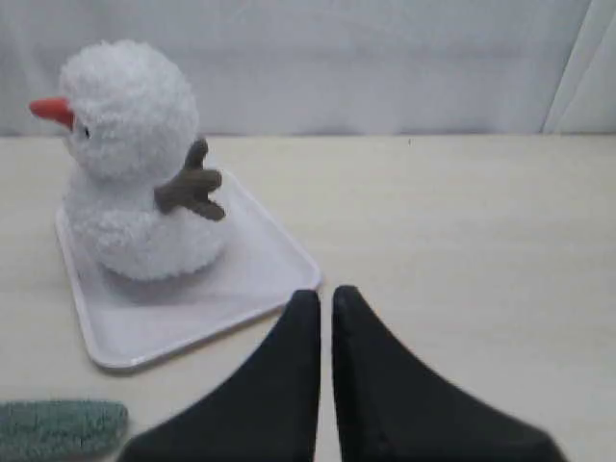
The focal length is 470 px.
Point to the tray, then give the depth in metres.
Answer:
(242, 290), 0.419 metres

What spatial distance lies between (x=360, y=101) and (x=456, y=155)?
158 millimetres

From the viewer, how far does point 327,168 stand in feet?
2.046

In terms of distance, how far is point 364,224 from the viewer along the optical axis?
51.1cm

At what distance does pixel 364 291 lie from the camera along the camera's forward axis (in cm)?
42.0

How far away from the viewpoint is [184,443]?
55 millimetres

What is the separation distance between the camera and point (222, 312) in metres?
0.397

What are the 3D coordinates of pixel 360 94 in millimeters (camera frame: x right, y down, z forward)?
(77, -170, 690)

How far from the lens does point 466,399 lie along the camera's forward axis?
0.067 metres

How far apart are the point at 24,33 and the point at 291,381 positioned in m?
0.723

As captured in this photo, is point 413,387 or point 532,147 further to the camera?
point 532,147

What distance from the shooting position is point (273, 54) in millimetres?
658

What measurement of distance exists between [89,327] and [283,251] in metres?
0.182

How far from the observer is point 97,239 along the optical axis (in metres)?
0.374

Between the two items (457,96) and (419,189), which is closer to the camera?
(419,189)

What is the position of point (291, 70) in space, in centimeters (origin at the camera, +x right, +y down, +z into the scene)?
(-2.3, -19.9, 67.0)

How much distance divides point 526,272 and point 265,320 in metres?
0.246

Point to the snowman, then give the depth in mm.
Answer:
(136, 173), 358 mm
